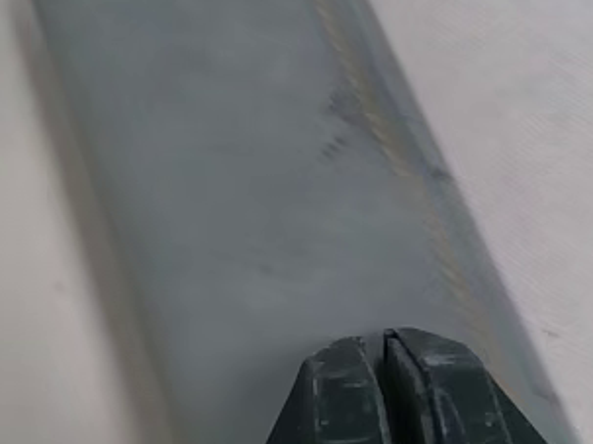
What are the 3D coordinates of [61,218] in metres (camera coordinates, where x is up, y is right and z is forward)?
(0.001, -0.044, 0.145)

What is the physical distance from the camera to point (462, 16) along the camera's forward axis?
0.141m

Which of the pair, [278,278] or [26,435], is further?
[26,435]

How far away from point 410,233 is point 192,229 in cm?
3.6

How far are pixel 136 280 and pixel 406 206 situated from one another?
47 mm

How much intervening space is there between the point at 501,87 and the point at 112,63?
0.068m

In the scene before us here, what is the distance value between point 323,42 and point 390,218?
3.9cm

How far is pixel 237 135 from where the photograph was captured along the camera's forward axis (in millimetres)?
125

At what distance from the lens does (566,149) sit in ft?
0.435

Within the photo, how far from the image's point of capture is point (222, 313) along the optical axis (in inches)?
4.37

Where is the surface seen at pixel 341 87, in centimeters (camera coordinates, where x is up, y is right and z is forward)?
(2.2, 0.7, 12.7)

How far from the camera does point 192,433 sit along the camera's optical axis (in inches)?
4.56

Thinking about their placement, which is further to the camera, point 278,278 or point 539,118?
point 539,118

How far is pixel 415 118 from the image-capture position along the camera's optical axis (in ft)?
0.427

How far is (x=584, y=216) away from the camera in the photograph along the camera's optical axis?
0.129m

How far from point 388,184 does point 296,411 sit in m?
0.044

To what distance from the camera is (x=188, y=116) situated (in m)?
0.128

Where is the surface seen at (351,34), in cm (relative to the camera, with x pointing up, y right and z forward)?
(3.1, 0.9, 13.1)

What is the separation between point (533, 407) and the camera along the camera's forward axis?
0.113 metres
